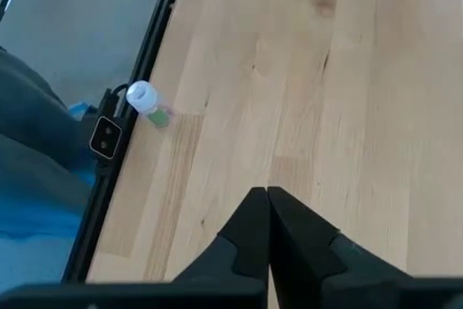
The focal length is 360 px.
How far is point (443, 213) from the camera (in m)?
0.336
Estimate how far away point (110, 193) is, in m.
0.449
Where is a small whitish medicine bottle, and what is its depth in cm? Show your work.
Position in the image: (142, 95)
Opposite edges: (131, 85), (168, 122)
Size in pixels = √((168 - 131)² + (122 - 85)²) = 52 px
Real size ≈ 6.5 cm
Distance = focal length × real size / size in pixels = 360 × 6.5 / 52 = 45.0 cm
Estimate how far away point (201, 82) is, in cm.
47.3
